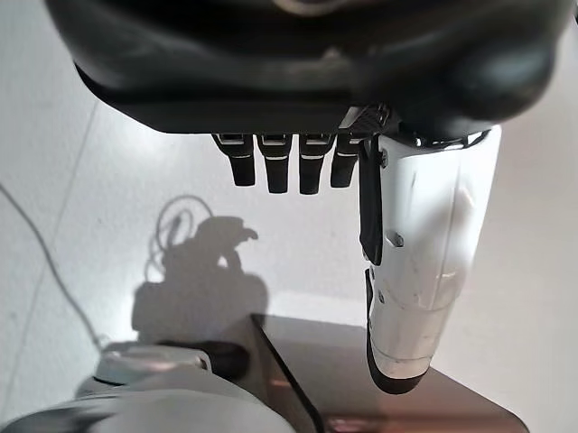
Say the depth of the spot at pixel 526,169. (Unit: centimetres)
About 92.2 centimetres
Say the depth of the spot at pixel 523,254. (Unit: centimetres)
About 86.9 centimetres
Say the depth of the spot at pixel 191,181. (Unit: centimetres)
About 61.0 centimetres
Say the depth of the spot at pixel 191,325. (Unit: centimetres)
About 56.1 centimetres
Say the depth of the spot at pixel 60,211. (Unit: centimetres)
About 52.5 centimetres
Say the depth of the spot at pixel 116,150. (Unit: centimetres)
About 57.4 centimetres
